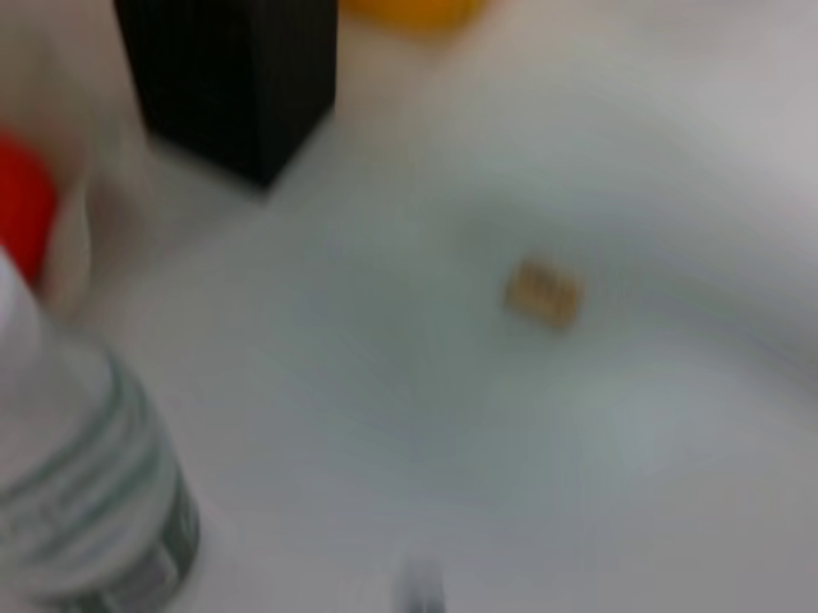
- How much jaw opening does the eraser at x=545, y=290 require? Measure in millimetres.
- Just about 35 millimetres.
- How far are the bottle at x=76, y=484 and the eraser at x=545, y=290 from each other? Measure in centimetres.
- Straight line: 22.7 centimetres.
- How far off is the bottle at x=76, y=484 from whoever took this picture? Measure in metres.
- Somewhere near 0.198 metres.
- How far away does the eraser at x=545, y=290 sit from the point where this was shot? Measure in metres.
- I'd estimate 0.361 metres.
